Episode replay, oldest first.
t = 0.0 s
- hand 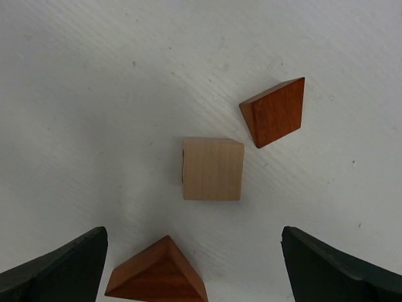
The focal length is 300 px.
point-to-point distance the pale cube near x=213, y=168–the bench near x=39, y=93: 10.3 cm.
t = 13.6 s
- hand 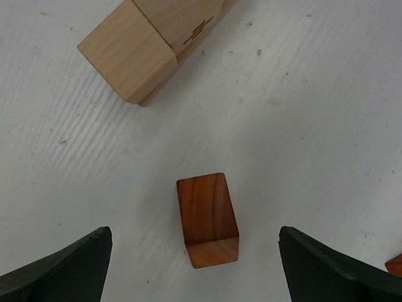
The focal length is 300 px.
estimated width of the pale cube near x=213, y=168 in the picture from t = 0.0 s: 3.0 cm.
